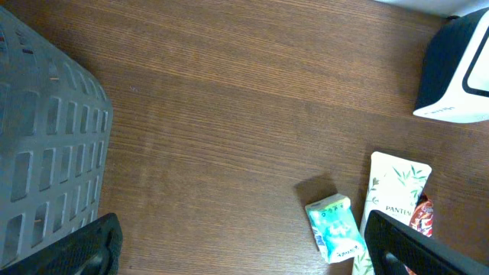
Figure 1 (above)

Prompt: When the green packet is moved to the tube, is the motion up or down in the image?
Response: up

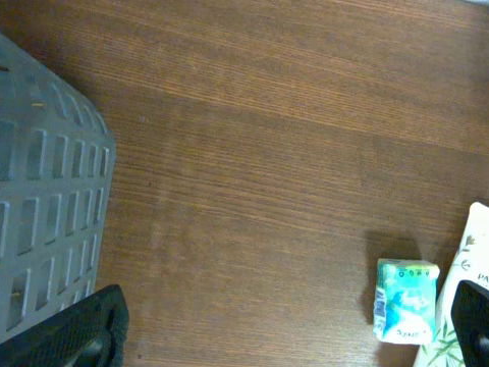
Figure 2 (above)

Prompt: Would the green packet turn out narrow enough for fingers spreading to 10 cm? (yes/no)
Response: yes

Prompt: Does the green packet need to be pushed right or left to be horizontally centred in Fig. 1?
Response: left

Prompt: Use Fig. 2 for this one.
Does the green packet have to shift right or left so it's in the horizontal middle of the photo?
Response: left

